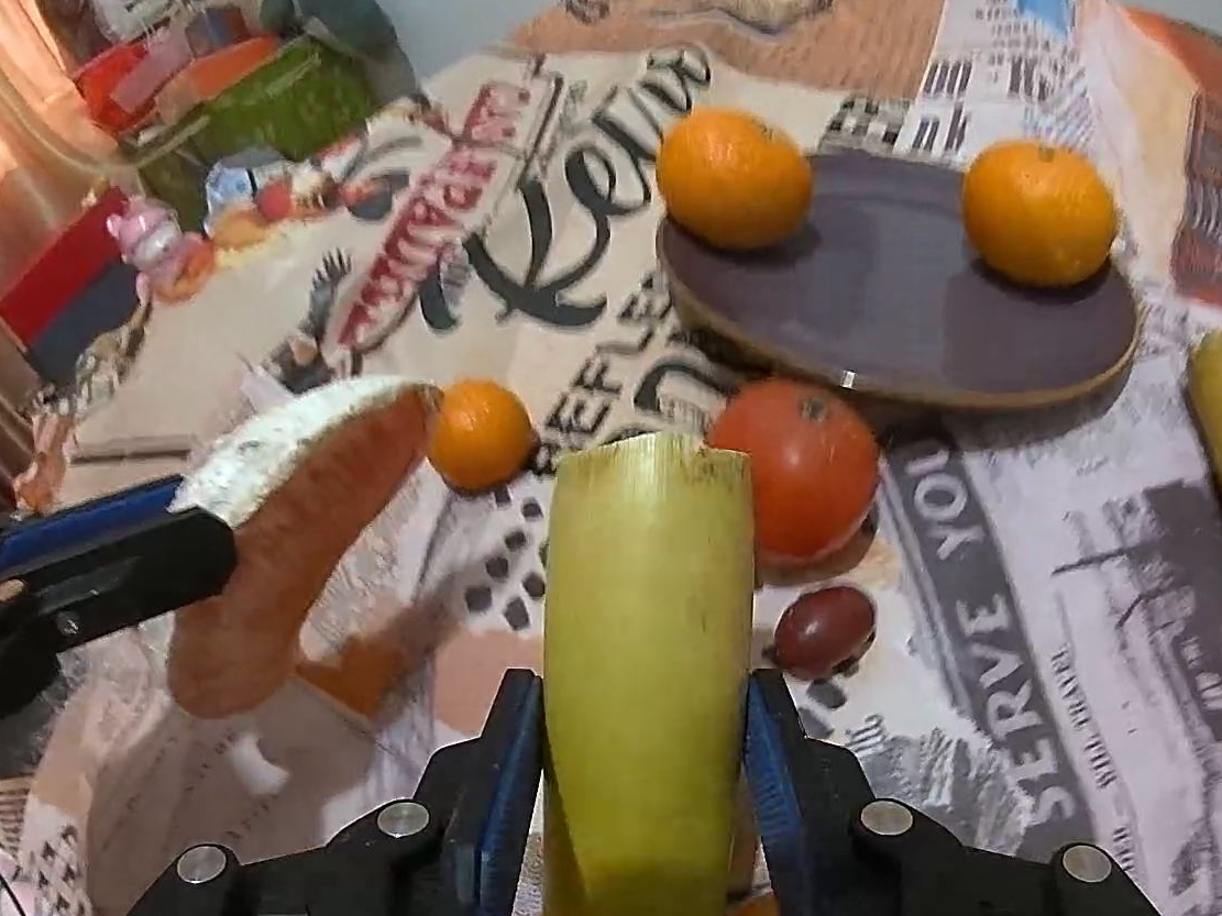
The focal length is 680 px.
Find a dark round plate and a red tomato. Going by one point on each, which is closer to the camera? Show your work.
Dark round plate: pixel (878, 296), depth ≈ 23.9 cm
Red tomato: pixel (811, 450), depth ≈ 16.2 cm
Depths: 16.2 < 23.9
Closer to the camera: red tomato
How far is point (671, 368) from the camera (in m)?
0.234
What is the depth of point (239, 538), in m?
0.118
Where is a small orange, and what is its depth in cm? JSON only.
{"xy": [738, 181], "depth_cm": 22.8}
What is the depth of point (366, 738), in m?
0.175
